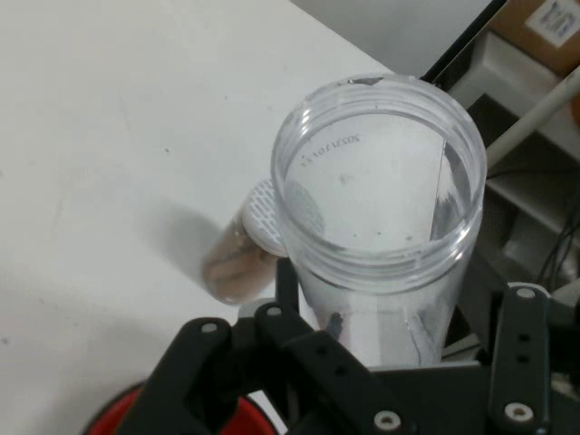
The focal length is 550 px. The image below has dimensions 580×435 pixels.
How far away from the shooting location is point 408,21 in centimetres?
102.7

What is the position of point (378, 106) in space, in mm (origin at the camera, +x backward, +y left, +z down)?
(-172, -27, -35)

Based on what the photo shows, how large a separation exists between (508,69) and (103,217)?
101.0 centimetres

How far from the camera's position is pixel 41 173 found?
486 mm

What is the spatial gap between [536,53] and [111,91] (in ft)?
3.479

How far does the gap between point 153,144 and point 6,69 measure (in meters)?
0.149

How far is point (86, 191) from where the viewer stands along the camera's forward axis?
49.7 centimetres

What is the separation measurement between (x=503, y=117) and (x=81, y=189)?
1146mm

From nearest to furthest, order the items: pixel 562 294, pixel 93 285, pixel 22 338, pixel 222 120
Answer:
pixel 22 338
pixel 93 285
pixel 222 120
pixel 562 294

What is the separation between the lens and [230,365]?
0.139 meters

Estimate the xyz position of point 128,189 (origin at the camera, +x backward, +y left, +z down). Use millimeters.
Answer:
(-517, 153, -25)

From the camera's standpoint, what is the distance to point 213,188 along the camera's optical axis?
563 millimetres

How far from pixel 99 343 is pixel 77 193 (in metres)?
0.139

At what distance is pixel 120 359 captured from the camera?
0.437 m

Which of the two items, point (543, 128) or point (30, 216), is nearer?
point (30, 216)

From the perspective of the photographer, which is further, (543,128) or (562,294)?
(543,128)

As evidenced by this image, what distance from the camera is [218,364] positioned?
0.445 ft

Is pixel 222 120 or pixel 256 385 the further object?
pixel 222 120

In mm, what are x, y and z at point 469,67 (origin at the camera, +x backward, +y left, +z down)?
(-1213, -393, -328)

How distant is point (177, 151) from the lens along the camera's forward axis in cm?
56.6

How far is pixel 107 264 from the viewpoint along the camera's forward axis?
471 mm

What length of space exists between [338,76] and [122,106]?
1.046 feet

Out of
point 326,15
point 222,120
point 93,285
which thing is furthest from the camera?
point 326,15
